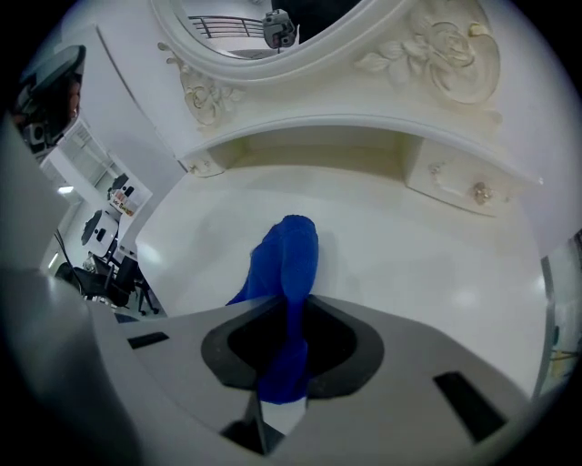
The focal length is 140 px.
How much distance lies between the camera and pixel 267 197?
0.21 metres

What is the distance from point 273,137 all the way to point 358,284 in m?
0.34

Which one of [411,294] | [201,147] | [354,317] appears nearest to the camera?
[354,317]

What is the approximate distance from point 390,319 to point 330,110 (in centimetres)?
19.3

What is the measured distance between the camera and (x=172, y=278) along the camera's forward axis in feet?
0.59

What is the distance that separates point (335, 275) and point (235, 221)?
0.16 m

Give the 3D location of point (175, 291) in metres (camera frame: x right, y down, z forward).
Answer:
(-0.185, 0.096, 0.164)

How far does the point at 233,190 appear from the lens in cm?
25.5

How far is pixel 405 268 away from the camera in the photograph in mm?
107

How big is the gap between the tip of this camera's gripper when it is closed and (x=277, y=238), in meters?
0.05

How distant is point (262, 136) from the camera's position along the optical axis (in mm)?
293

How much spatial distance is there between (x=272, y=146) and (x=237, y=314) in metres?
0.35

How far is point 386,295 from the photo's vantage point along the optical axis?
10.2cm

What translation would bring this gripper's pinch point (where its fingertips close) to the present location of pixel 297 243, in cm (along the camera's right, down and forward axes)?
(1.0, -4.2, 0.4)

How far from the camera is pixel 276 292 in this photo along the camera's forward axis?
10.4cm

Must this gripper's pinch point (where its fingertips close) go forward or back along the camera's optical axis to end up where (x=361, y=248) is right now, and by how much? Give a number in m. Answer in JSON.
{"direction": "forward", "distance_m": 0.025}

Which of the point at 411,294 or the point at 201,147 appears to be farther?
the point at 201,147

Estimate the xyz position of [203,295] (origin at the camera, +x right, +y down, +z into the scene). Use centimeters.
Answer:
(-11.7, 8.5, 14.9)

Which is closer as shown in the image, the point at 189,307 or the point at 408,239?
the point at 408,239

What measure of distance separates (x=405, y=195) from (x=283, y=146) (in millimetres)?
272

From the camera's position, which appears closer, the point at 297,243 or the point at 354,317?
the point at 354,317

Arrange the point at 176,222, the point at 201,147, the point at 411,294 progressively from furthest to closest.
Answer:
the point at 176,222 → the point at 201,147 → the point at 411,294

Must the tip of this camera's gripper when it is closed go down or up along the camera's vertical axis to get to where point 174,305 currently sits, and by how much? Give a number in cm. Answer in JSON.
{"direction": "down", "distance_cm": 6.0}

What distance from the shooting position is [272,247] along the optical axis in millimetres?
118

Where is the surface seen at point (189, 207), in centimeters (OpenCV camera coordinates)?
(-25.0, -5.3, 28.1)

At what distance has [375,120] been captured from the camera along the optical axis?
98mm

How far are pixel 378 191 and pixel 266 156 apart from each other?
9.81 inches
